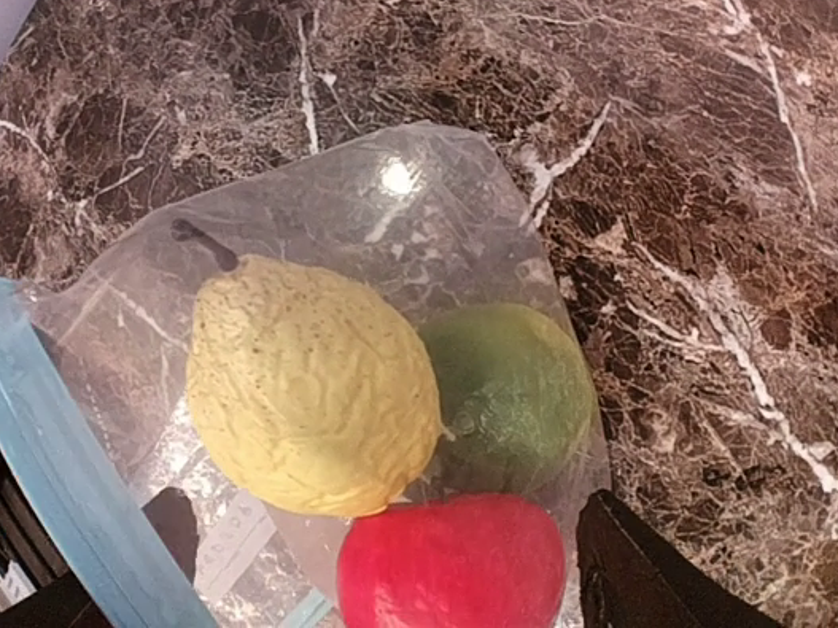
Do you need to move left to be aligned with the red fruit? True or false? Answer: False
Forward gap along the gripper's axis between gripper tips and the red fruit? No need to be exact. Answer: 2 cm
